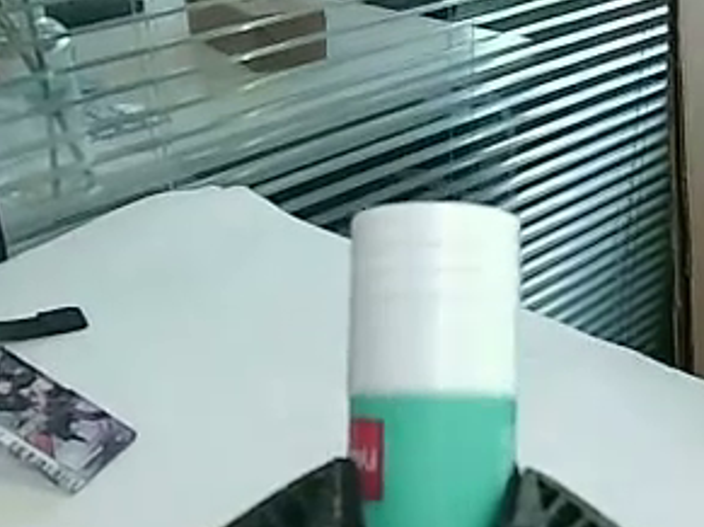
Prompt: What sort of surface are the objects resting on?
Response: They are resting on a plain white surface that looks like a tabletop.

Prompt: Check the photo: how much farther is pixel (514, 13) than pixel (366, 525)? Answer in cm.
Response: 95.0 cm

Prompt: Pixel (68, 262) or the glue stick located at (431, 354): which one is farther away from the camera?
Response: Pixel (68, 262)

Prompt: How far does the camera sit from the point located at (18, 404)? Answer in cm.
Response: 53.1 cm

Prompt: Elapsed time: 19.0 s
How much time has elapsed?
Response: 19.0 s

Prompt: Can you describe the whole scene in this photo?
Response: A green cylindrical item with a white cap and a small red label stands upright between the dark gripper fingers at the bottom of the view. To the left, a flat item with a colourful printed picture and a black strip-like object lie on a white surface. Behind them are slatted blinds with reflections in glass.

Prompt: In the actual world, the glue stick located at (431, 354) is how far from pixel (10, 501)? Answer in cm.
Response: 41.8 cm

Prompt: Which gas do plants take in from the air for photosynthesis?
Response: Carbon dioxide

